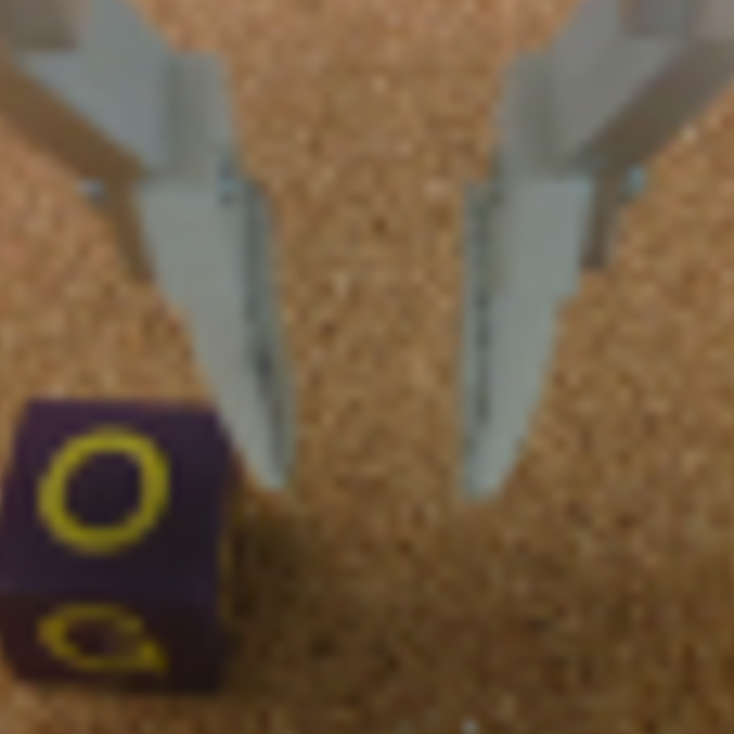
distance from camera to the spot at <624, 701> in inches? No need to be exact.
9 inches

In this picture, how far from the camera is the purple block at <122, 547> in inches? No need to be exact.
8 inches

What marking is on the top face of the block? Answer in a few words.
A yellow letter O or ring

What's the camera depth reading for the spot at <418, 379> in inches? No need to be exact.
11 inches

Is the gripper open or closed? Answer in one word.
Open

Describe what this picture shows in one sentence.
A grey two-fingered gripper is above a speckled brown surface, with a dark purple block bearing yellow markings at the lower left.

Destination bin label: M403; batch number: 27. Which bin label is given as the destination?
The destination bin label is M403.

